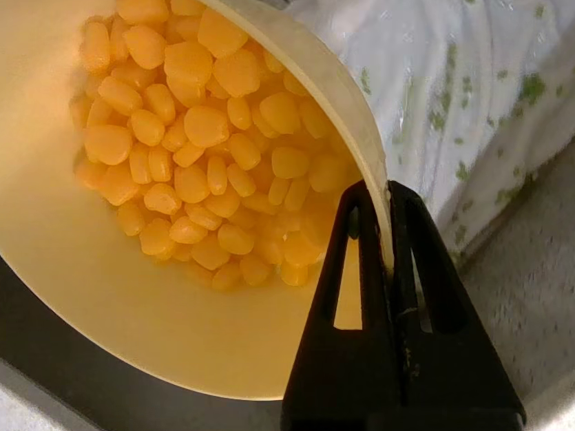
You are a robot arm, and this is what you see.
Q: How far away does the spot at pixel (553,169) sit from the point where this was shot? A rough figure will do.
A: From where the picture was taken, the spot at pixel (553,169) is about 34cm away.
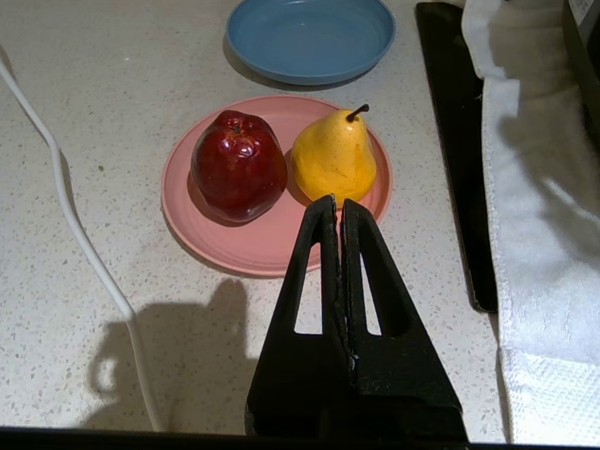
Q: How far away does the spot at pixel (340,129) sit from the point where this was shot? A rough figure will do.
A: From where the picture was taken, the spot at pixel (340,129) is about 27cm away.
